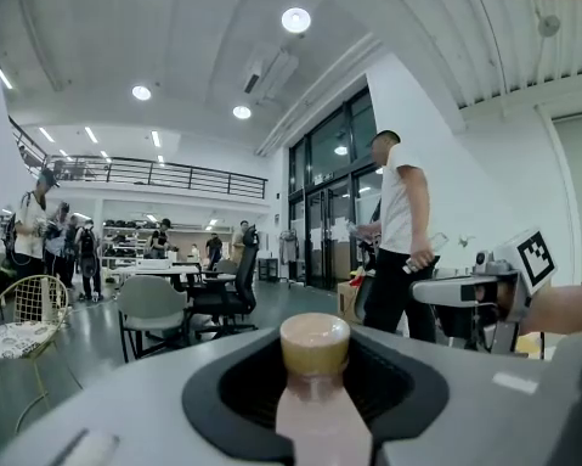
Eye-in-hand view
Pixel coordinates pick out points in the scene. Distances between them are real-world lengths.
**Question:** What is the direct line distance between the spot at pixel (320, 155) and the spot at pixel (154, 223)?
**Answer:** ~515 cm

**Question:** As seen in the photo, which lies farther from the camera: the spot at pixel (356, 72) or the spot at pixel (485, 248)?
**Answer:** the spot at pixel (356, 72)

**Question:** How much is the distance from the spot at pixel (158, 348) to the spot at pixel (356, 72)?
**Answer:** ~565 cm

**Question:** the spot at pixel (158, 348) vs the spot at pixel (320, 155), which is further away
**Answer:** the spot at pixel (320, 155)

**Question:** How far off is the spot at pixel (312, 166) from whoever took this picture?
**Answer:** ~506 cm

